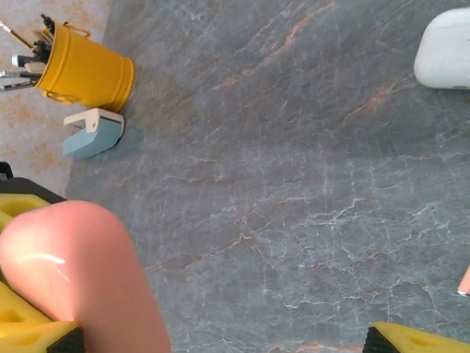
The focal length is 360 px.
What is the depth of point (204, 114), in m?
0.388
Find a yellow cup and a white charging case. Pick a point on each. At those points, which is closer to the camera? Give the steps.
Yellow cup: pixel (91, 77), depth ~ 49.0 cm
White charging case: pixel (468, 45), depth ~ 19.4 cm
Comparison: 19.4 < 49.0
Closer: white charging case
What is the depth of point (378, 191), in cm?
23.7
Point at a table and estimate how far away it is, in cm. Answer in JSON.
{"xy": [293, 170], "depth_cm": 28.9}
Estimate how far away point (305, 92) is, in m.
0.295
